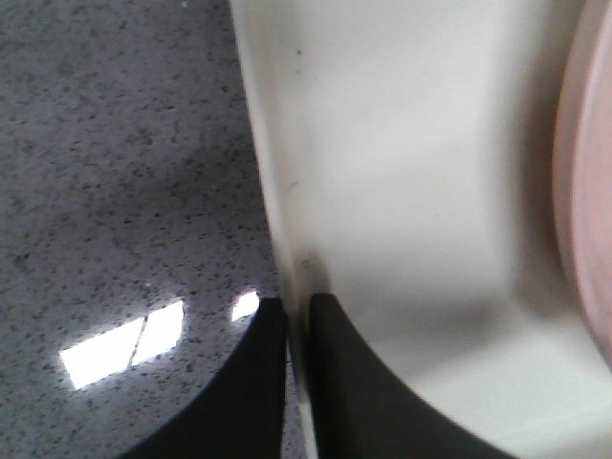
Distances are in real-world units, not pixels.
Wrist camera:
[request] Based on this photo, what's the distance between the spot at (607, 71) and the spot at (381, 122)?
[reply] 52 mm
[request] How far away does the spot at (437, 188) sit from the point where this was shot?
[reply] 127 mm
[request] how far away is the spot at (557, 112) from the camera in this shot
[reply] 127 mm
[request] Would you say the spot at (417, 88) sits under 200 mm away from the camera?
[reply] yes
